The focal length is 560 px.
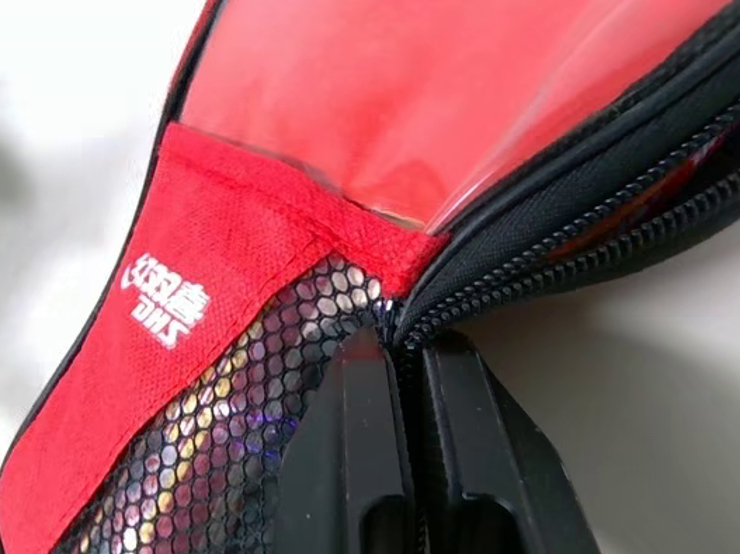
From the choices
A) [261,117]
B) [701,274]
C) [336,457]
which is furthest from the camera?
[261,117]

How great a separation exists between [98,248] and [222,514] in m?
0.132

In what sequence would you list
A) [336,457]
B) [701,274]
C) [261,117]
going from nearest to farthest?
[336,457] < [701,274] < [261,117]

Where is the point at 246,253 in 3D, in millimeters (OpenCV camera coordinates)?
(-25, -5, 114)

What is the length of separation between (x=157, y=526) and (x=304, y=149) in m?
0.083

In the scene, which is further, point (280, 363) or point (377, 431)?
point (280, 363)

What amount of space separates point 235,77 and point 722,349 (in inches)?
4.83

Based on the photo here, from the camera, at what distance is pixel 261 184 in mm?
119

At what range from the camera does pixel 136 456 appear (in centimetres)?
11.3

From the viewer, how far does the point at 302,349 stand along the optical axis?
10.1 centimetres

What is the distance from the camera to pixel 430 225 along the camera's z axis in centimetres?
9.3

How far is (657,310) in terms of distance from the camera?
95mm

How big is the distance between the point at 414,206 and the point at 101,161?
0.530 feet

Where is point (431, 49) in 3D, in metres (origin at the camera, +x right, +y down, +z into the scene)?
(0.012, -0.044, 0.109)

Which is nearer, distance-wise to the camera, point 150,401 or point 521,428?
point 521,428

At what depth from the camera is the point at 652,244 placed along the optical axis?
7.8 centimetres

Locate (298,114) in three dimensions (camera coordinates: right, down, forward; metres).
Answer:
(-0.016, -0.036, 0.125)

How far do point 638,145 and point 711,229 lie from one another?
19 millimetres

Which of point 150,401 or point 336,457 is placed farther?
point 150,401

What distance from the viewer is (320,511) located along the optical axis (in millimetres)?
59

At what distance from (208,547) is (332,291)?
0.171 ft

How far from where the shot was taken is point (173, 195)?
0.135 meters

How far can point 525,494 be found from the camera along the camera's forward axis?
0.061 meters
